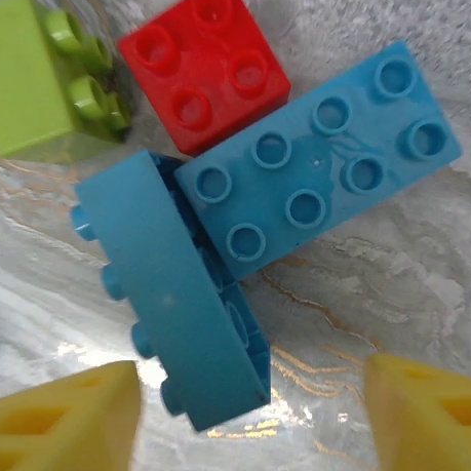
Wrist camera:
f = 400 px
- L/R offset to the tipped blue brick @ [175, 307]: Left: 1.7 cm.
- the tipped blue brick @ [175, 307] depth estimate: 8.9 cm.
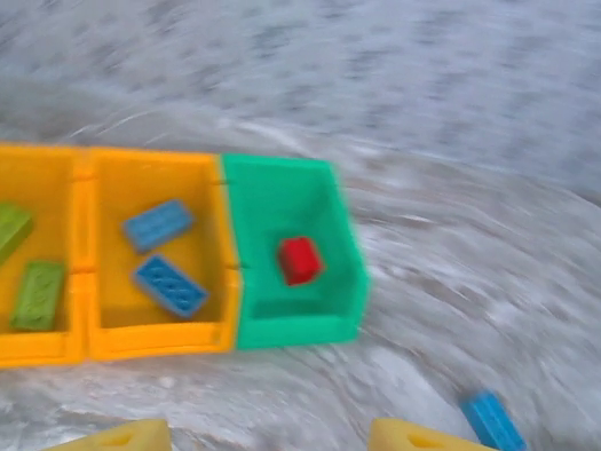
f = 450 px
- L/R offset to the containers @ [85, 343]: Left: 14.2 cm.
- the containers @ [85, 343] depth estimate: 34.9 cm.
